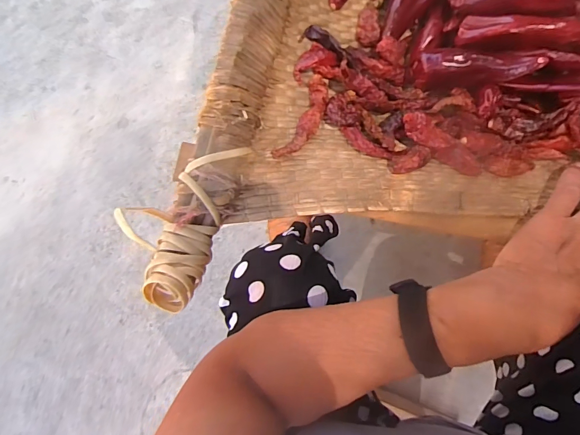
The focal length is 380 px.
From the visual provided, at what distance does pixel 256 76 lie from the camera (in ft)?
0.868

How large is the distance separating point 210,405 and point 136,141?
67.2 centimetres

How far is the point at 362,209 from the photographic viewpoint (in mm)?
278

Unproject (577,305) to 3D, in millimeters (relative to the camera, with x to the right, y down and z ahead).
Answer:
(195, 60, 256)

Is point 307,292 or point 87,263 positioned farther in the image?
point 87,263

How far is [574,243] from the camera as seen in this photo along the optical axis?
267 millimetres

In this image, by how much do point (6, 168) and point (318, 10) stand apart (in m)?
0.745

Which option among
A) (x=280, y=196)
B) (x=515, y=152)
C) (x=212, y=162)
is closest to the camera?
(x=212, y=162)

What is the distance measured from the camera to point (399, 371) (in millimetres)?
267

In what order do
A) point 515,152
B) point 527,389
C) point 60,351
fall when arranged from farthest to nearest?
1. point 60,351
2. point 527,389
3. point 515,152

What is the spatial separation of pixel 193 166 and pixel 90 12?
0.756 m

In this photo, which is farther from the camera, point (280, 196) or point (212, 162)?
point (280, 196)

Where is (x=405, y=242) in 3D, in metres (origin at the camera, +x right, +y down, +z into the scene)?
(0.234, 0.050, 0.768)

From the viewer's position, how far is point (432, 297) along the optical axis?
27.1 cm

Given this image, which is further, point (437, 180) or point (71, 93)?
point (71, 93)

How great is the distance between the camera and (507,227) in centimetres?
28.8

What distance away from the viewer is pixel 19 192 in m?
0.746

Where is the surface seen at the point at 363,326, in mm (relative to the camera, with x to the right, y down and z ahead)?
(53, 79, 273)

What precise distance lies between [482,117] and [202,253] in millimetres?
231

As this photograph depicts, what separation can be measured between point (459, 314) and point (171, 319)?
0.640 m

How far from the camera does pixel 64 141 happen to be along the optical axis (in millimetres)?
786

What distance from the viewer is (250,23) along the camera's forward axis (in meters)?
0.256

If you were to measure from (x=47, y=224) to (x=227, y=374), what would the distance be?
0.677 m
